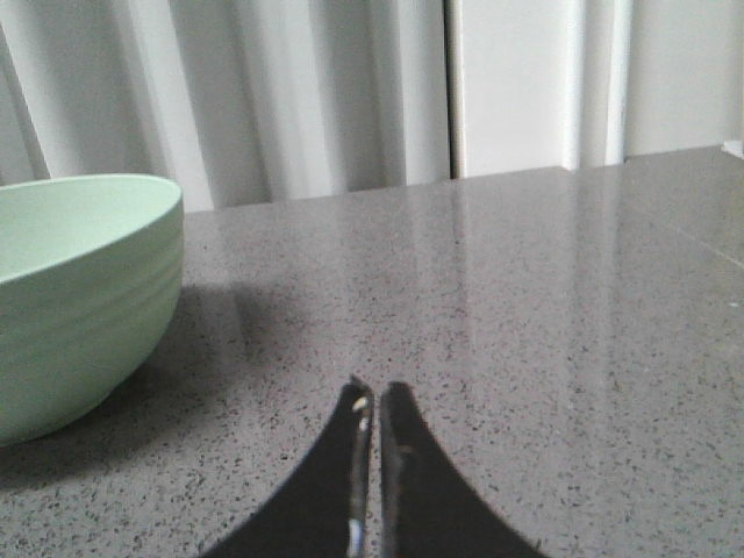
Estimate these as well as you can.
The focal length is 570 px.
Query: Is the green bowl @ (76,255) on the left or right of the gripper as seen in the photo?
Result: Left.
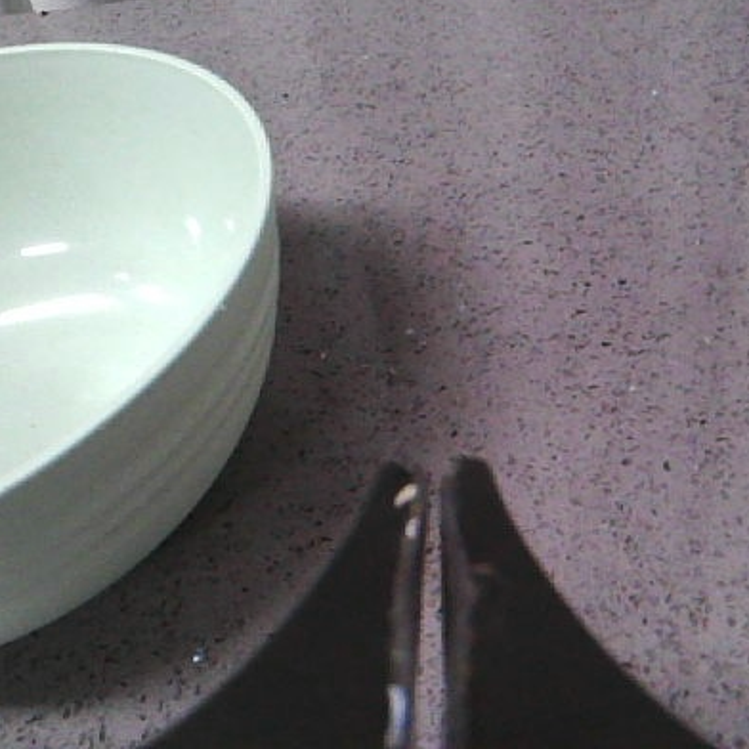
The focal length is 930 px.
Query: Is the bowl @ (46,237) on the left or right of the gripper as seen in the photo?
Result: Left.
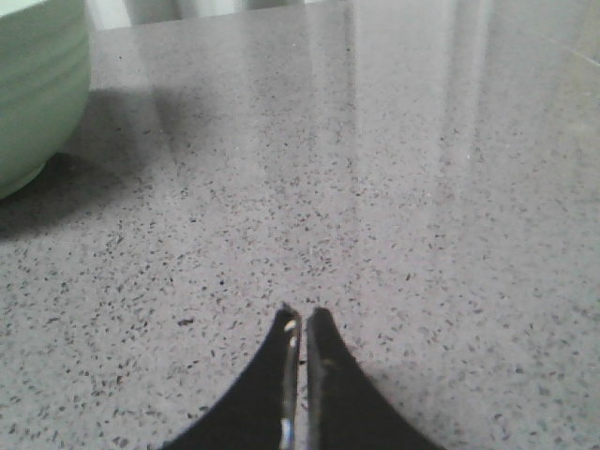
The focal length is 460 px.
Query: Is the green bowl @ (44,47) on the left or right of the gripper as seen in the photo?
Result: Left.
